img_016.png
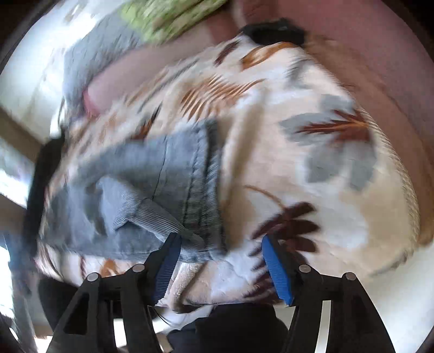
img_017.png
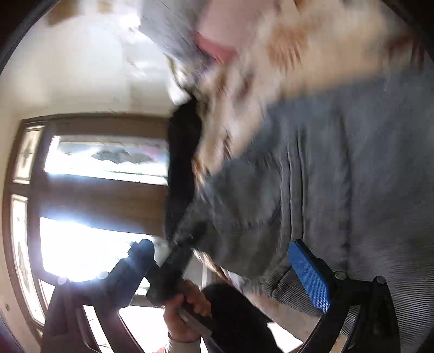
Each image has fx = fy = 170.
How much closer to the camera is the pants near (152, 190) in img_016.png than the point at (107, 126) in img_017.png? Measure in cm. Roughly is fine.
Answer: 86 centimetres
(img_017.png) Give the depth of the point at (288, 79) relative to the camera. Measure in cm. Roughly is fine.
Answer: around 18 centimetres
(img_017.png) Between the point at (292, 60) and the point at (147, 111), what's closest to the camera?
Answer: the point at (292, 60)
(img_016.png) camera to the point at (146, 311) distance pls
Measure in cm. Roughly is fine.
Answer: around 5 centimetres
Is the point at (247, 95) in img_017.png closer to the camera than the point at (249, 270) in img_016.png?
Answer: no
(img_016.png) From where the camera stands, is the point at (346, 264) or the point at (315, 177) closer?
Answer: the point at (346, 264)
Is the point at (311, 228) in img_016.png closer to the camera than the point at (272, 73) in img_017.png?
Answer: yes
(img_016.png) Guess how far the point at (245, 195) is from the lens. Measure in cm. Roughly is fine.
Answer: around 14 centimetres
